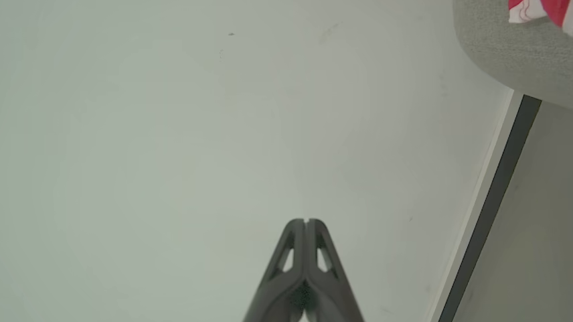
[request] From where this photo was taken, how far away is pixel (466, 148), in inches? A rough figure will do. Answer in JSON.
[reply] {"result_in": 26}
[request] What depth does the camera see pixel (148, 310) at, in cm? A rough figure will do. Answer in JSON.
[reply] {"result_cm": 80}
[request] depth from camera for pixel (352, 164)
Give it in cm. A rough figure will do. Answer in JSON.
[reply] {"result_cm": 67}
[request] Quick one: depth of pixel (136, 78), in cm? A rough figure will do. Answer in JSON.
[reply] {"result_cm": 61}
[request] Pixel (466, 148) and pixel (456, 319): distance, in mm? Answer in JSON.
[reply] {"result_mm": 485}
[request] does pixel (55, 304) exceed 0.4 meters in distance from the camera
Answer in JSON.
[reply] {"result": true}
